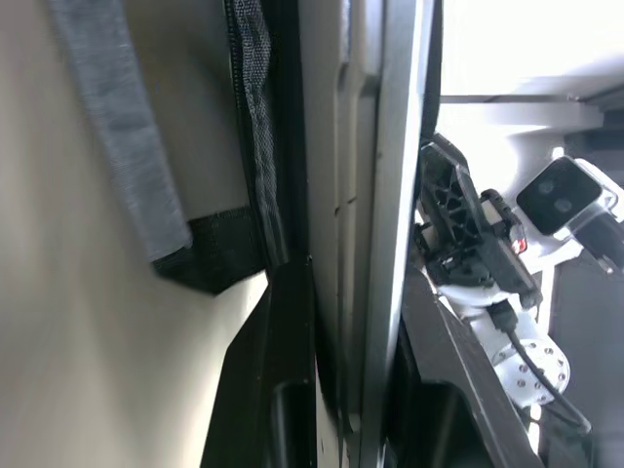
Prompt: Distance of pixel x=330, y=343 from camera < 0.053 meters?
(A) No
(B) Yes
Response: A

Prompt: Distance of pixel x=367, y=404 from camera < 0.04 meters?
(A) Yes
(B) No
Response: B

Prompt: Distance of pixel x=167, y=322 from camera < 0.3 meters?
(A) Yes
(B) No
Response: A

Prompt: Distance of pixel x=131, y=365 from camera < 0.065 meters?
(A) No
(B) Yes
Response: A

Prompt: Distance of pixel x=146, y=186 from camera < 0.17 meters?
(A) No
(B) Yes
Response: B

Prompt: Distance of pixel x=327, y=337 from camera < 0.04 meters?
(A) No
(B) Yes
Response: A

